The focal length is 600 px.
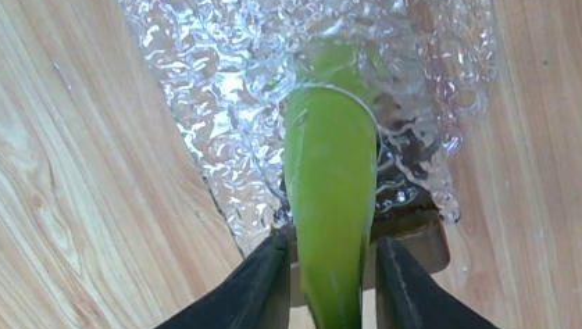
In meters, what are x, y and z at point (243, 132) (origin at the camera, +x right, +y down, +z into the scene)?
(-0.014, -0.010, 0.184)

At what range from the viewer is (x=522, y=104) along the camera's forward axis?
0.808 ft

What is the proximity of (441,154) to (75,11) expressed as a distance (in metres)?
0.157

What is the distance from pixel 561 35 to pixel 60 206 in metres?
0.235

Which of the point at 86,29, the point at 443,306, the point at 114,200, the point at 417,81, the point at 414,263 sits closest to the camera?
the point at 443,306

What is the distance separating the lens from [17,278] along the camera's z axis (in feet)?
1.023

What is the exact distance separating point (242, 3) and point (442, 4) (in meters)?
0.098

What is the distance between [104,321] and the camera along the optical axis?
321mm

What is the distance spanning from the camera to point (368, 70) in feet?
0.563

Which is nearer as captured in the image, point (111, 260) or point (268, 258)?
point (268, 258)

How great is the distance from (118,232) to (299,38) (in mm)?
166

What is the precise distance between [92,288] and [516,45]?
23.5cm

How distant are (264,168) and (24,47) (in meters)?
0.130

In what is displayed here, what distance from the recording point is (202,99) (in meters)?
0.179

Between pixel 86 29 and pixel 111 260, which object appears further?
pixel 111 260

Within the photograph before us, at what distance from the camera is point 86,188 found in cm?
28.3

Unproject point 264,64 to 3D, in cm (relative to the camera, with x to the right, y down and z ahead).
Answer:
(-0.7, -2.9, 17.3)

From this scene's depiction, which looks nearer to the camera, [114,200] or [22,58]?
[22,58]

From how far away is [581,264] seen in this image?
0.281 metres

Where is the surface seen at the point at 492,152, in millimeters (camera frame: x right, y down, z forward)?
(89, -5, 258)

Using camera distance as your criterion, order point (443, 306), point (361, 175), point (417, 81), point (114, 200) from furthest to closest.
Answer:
point (114, 200), point (417, 81), point (361, 175), point (443, 306)

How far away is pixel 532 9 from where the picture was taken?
22.8 cm

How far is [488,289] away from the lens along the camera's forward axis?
0.292 metres
